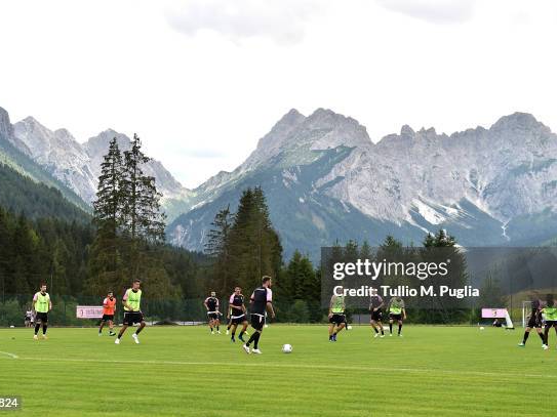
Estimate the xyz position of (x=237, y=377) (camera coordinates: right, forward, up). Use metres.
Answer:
(-0.88, 18.82, -3.62)

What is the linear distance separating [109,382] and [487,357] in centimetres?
1493

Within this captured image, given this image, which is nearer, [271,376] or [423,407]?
[423,407]

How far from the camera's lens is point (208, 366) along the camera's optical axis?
21.9 metres

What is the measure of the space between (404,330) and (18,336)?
29.8 m

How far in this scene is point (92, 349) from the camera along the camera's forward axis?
30403 mm

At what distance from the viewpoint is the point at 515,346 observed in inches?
1422

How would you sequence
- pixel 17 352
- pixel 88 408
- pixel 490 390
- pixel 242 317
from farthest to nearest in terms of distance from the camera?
pixel 242 317, pixel 17 352, pixel 490 390, pixel 88 408

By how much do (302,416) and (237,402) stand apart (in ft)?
6.03

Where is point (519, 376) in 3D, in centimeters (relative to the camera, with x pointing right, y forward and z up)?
(551, 2023, -384)

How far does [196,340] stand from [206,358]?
14.2 metres

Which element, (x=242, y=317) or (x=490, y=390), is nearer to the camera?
(x=490, y=390)

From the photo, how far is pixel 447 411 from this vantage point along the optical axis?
1383 centimetres

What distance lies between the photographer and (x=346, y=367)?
2240cm

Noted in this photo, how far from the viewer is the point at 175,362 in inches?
929

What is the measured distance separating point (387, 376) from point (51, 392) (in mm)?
7677

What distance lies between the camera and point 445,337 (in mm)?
47835

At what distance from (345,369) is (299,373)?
196 cm

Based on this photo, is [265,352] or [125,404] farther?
[265,352]

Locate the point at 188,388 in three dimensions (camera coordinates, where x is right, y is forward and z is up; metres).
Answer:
(-1.68, 16.38, -3.36)

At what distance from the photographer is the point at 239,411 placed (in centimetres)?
1358

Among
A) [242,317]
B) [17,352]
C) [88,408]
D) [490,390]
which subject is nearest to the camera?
[88,408]

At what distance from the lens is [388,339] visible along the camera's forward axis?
42.9 metres
